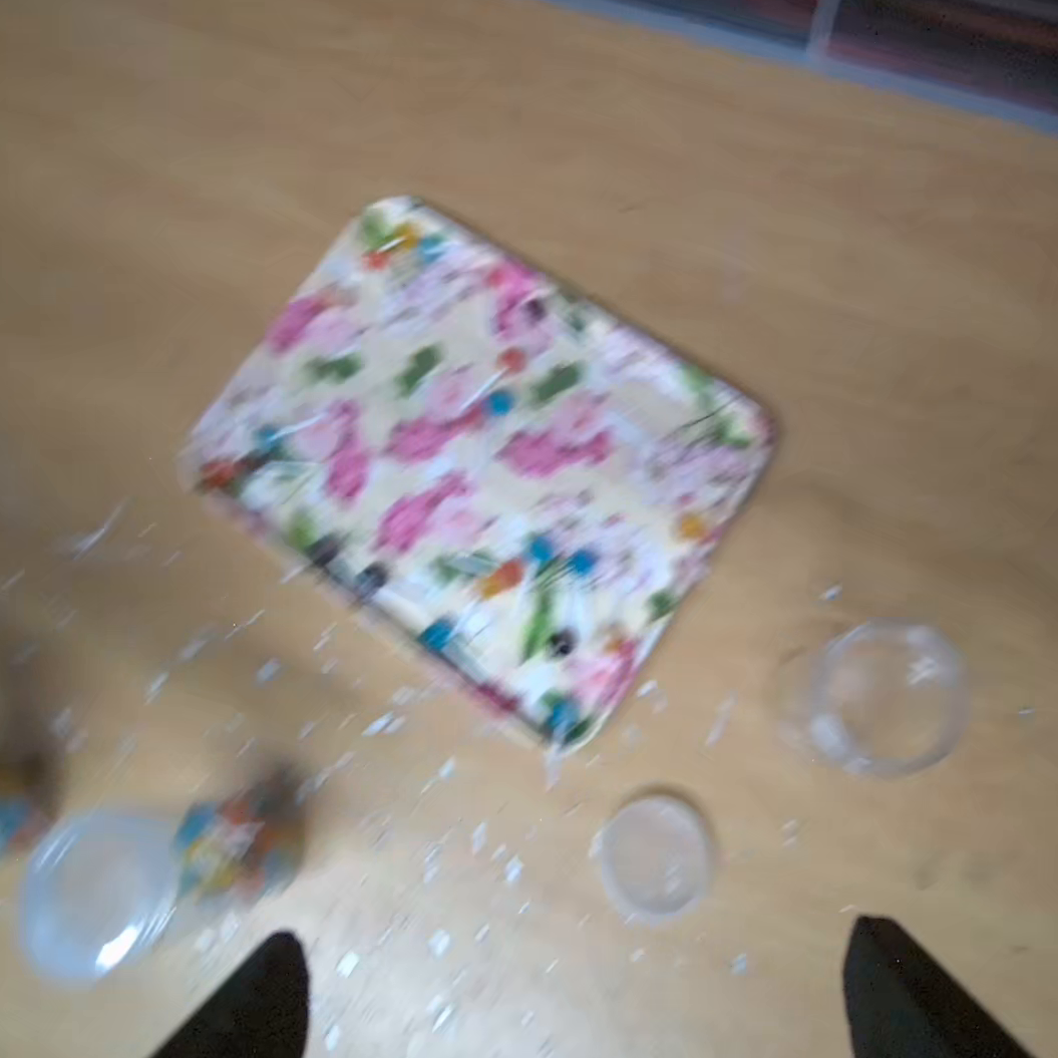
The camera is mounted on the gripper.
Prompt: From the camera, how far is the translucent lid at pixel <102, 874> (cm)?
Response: 25 cm

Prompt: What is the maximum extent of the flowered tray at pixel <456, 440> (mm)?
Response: 302 mm

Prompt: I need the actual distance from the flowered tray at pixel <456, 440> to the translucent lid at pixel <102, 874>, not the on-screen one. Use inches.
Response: 10 in

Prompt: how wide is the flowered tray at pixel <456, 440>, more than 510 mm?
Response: no

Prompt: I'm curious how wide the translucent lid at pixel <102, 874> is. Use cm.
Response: 5 cm

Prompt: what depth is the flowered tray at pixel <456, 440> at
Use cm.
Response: 40 cm

